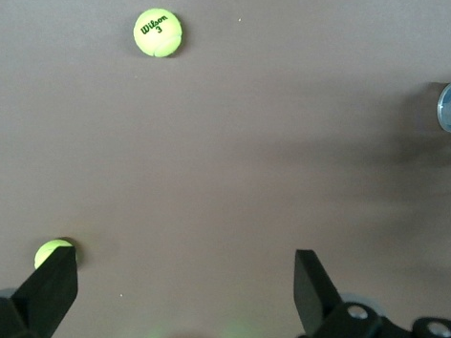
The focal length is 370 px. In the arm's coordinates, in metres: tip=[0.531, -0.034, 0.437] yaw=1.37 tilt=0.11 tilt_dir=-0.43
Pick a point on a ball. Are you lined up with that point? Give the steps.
Ball: at (159, 32)
Going straight down, the gripper lands at: (210, 114)
Error right in the picture ≈ -0.068 m
Error up in the picture ≈ 0.126 m
Picture right, in the arm's axes = (cos(yaw), sin(yaw)) = (cos(1.37), sin(1.37)) = (0.199, 0.980)
Picture up, in the arm's axes = (-sin(yaw), cos(yaw)) = (-0.980, 0.199)
Move = error right × picture right + error up × picture up = -0.068 × (0.199, 0.980) + 0.126 × (-0.980, 0.199) = (-0.137, -0.042) m
Target = tip + move = (0.531, -0.034) + (-0.137, -0.042) = (0.394, -0.076) m
Distance to move = √((-0.137)² + (-0.042)²) = 0.143 m
Lined up (within 0.02 m)? 0.143 ≥ 0.02, so no
